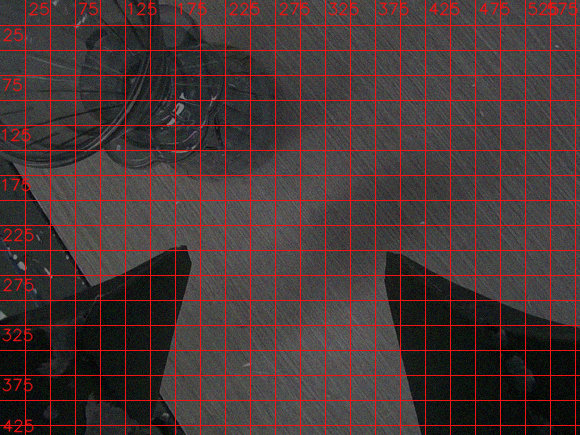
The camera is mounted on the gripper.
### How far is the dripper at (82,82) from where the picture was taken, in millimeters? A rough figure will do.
I'd estimate 194 mm.

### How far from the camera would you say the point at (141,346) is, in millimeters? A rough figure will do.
It's 106 mm away.

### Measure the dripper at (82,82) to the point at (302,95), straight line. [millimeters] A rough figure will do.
~159 mm

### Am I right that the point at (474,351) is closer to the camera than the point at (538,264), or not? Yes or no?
Yes

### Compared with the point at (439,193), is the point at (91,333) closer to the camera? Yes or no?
Yes

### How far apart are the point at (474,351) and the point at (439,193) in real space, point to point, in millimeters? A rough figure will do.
Estimated: 211 mm.

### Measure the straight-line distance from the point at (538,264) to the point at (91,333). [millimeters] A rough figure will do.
~289 mm

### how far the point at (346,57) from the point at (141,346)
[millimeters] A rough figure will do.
They're about 256 mm apart.

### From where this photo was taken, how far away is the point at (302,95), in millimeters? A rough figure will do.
The depth is 290 mm.

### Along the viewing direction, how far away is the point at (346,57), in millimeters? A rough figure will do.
I'd estimate 280 mm.

